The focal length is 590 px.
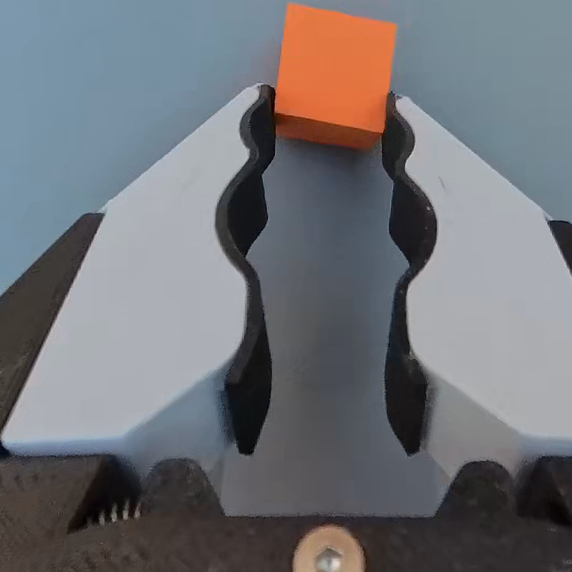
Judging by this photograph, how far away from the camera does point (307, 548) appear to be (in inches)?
2.27

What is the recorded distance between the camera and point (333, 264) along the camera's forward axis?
0.512 feet

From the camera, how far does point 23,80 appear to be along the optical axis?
0.485 feet

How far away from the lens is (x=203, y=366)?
0.075 m

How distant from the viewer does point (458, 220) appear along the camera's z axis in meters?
0.092

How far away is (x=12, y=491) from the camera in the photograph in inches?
2.66

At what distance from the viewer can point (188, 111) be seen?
0.495 ft
